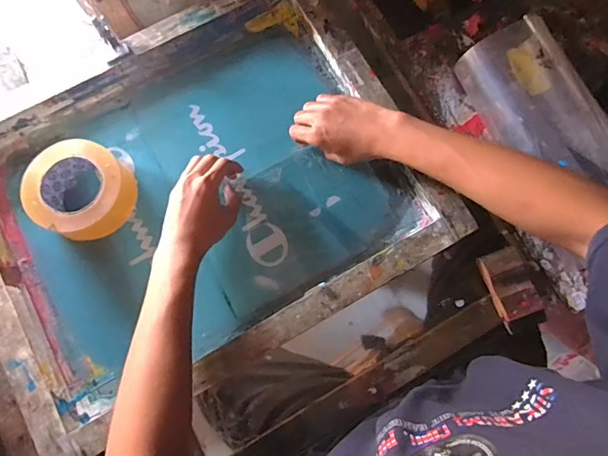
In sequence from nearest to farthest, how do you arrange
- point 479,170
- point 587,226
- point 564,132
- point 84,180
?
point 587,226
point 479,170
point 564,132
point 84,180

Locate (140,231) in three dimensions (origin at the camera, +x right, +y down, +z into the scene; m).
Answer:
(-0.218, 0.005, 0.602)

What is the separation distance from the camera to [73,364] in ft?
1.88

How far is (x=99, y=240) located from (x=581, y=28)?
0.76 metres

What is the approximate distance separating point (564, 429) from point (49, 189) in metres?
0.62

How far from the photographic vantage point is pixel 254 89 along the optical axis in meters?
0.65

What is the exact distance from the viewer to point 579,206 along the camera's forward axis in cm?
37.7

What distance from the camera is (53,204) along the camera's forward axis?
597 mm

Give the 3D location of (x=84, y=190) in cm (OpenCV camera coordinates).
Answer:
(-30.1, -5.2, 62.7)

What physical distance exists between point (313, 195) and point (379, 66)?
0.750 feet

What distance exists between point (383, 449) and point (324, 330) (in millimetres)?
845

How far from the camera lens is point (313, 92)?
0.63 m

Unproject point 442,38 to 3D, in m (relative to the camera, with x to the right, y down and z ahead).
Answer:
(0.209, -0.285, 0.636)

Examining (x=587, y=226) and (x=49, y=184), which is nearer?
(x=587, y=226)

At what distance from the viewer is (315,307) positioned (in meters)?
0.52

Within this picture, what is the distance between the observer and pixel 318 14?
61.6 cm

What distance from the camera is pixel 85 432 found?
20.39 inches

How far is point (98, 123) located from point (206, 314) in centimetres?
31.9

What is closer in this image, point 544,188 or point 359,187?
point 544,188

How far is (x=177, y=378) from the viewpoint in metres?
0.44

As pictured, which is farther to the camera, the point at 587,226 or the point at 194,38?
the point at 194,38

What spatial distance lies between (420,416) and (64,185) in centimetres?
53.6

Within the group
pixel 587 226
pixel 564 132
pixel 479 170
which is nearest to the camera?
pixel 587 226
